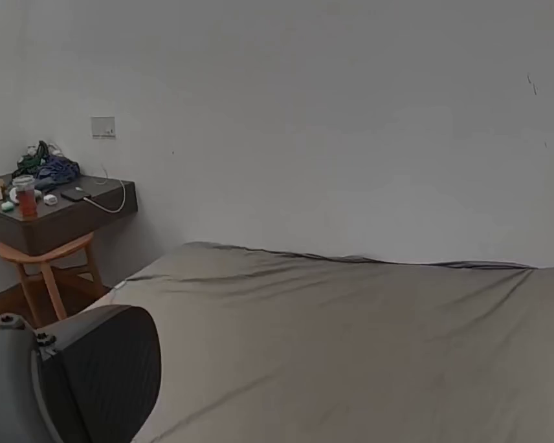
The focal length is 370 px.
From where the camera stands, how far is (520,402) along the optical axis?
61.1 cm

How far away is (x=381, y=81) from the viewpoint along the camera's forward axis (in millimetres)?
1091

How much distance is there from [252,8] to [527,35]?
3.159ft

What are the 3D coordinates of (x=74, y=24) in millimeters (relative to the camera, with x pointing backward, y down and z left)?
(-1533, -888, 1082)

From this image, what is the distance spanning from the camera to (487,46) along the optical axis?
3.020 feet

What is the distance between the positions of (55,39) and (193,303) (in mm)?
1549

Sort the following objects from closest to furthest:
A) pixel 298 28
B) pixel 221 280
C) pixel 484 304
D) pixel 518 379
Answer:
pixel 518 379 < pixel 484 304 < pixel 298 28 < pixel 221 280

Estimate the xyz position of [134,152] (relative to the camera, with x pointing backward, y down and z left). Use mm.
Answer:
(-1592, -278, 648)

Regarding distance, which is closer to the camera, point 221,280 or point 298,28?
point 298,28

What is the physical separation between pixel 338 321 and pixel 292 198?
513 mm

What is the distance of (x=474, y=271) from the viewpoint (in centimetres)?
115.3

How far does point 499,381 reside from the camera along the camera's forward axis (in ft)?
2.239

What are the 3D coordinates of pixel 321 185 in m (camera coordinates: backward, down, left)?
(-1.297, -0.127, -0.156)

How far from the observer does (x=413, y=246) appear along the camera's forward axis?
1250 mm

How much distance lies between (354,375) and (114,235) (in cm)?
144.9

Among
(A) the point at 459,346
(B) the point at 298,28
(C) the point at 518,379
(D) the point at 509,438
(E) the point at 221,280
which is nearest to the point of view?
(D) the point at 509,438

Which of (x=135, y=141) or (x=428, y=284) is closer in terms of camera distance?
(x=428, y=284)

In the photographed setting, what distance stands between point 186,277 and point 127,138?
71.0cm

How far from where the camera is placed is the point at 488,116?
1000 mm

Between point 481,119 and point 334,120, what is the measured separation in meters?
0.494

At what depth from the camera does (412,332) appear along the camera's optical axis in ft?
3.028

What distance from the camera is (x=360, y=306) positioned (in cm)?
107.6

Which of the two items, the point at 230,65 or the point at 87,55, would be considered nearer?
the point at 230,65
